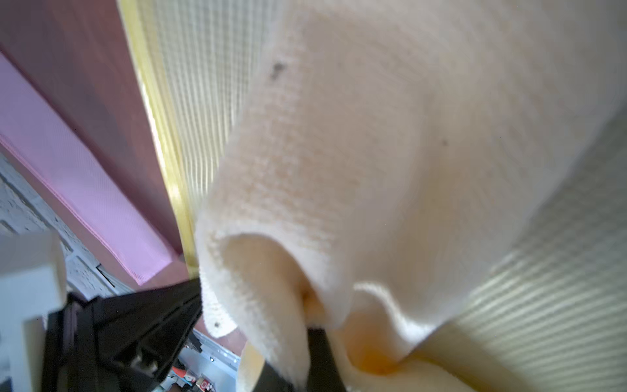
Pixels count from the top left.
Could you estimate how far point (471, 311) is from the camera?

Roughly 0.087 m.

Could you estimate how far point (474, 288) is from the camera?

Roughly 0.078 m.

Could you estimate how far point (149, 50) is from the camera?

Roughly 0.092 m.

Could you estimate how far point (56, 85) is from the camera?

Roughly 0.149 m.

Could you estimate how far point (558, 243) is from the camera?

Roughly 0.061 m.

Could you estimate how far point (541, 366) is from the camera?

Roughly 0.084 m.

